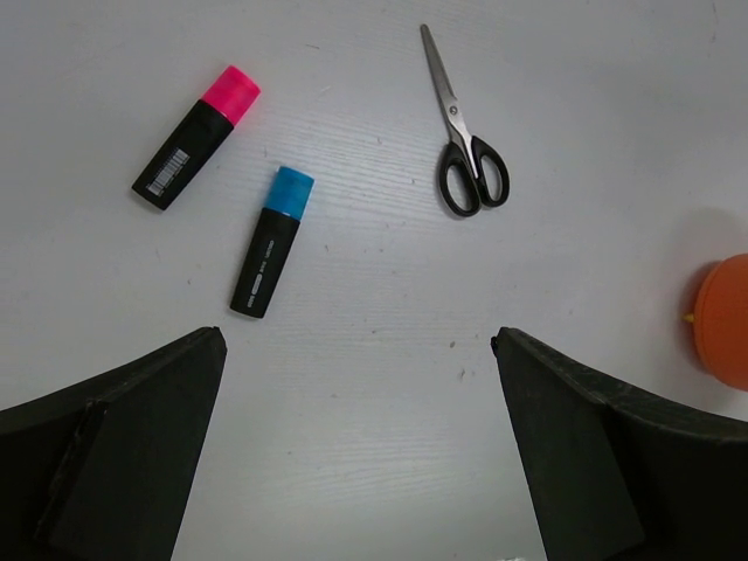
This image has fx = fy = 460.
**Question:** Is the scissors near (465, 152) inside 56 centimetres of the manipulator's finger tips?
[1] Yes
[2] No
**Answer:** 1

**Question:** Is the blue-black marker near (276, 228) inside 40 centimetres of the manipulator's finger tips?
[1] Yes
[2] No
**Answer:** 1

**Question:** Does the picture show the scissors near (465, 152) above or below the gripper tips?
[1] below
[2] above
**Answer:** 2

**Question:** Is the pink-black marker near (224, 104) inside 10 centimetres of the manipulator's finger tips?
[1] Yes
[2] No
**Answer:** 2

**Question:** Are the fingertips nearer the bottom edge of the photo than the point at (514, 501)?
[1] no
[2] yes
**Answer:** 1

